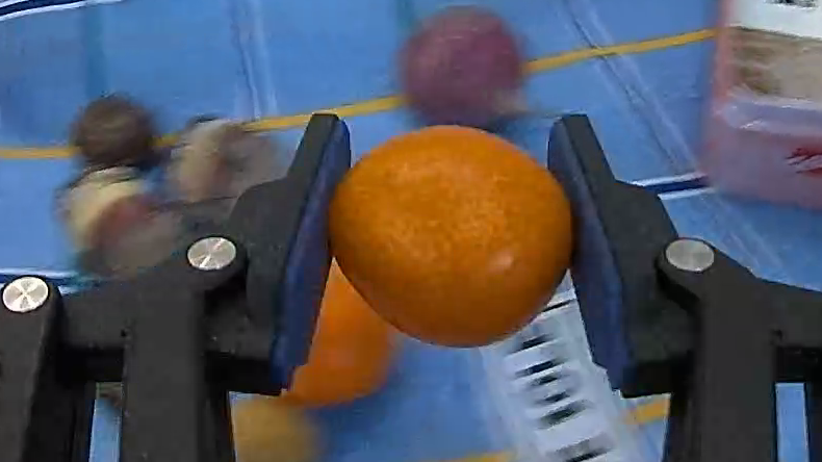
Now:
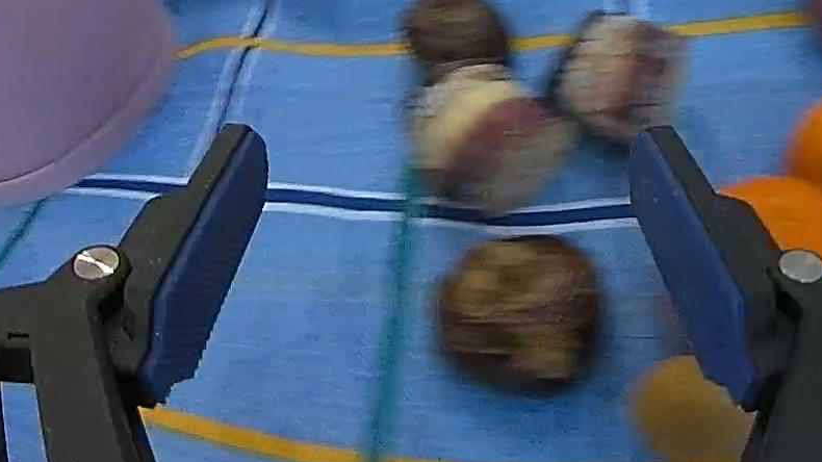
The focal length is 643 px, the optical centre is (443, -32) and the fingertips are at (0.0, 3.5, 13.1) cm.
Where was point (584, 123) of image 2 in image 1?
[185, 212]
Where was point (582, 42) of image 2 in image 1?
[182, 145]
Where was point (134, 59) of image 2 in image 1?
out of view
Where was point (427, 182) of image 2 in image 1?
[85, 262]
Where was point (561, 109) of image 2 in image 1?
[167, 202]
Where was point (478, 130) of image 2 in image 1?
[102, 223]
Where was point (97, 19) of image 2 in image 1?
out of view
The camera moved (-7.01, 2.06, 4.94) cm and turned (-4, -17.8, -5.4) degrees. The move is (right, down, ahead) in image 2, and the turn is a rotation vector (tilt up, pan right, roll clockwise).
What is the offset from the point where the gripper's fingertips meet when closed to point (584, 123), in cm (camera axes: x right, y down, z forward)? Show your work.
Same point in image 1: (185, 212)
Lens distortion: too large to triangulate
Depth by eye ≈ 18.1 cm
Right of the camera ≈ 4.1 cm
Down from the camera ≈ 4.5 cm
Offset = (right, down, depth) - fingertips = (4.1, 4.5, 18.1) - (0.0, 3.5, 13.1) = (4.1, 1.0, 5.0) cm
If I closed now, would that point be between the fingertips? no
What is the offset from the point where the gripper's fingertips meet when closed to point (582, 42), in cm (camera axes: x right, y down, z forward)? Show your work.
Same point in image 1: (182, 145)
Lens distortion: too large to triangulate
Depth by eye ≈ 18.6 cm
Right of the camera = (x - centre x) × depth / focal length = (582 - 443) × 18.6 / 643 = 4.0 cm
Down from the camera = (y - centre y) × depth / focal length = (42 - (-32)) × 18.6 / 643 = 2.1 cm
Offset = (right, down, depth) - fingertips = (4.0, 2.1, 18.6) - (0.0, 3.5, 13.1) = (4.0, -1.4, 5.5) cm
If I closed now, would that point be between the fingertips? no
